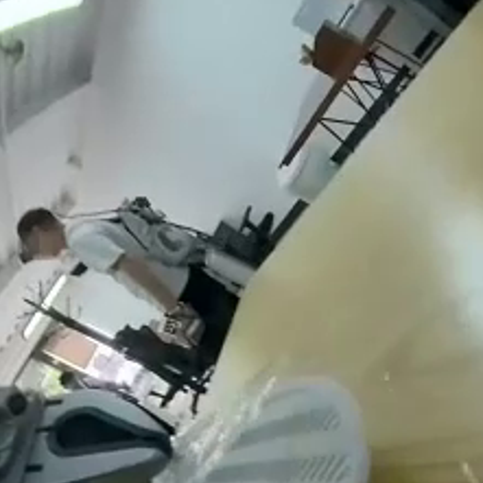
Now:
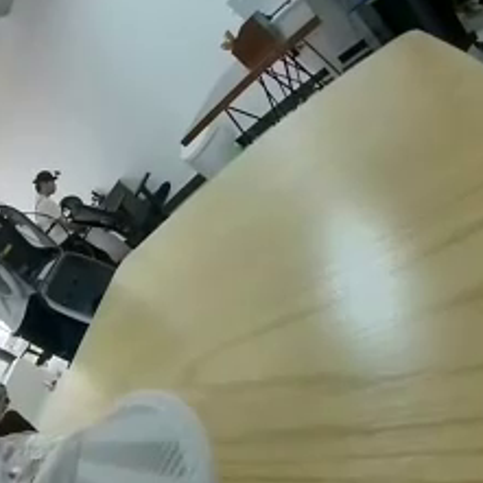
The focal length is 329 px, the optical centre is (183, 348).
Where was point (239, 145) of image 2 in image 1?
[335, 162]
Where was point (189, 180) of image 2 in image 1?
[291, 207]
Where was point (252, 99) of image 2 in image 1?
[343, 108]
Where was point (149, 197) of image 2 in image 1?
[254, 231]
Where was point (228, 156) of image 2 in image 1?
[327, 175]
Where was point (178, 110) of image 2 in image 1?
[267, 139]
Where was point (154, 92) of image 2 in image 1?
[240, 127]
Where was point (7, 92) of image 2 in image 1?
[104, 154]
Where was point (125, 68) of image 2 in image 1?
[209, 110]
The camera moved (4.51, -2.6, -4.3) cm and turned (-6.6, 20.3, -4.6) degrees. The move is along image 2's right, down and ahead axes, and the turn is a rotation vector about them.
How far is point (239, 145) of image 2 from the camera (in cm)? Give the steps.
Match in image 1: (335, 162)
Lens distortion: too large to triangulate
Depth by eye ≈ 295.7 cm
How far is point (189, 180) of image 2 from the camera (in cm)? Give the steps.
Match in image 1: (291, 207)
Lens distortion: too large to triangulate
Depth by eye ≈ 353.0 cm
